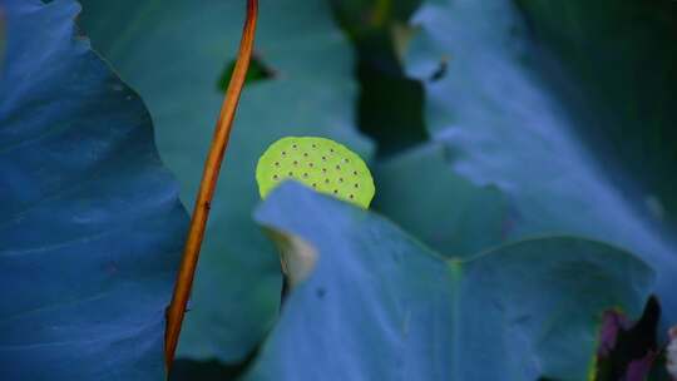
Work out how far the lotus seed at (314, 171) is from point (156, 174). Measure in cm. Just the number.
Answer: 17.8
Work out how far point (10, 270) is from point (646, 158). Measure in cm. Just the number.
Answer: 80.4
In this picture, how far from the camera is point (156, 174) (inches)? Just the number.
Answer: 46.8
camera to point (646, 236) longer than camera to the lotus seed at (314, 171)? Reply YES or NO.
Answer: YES
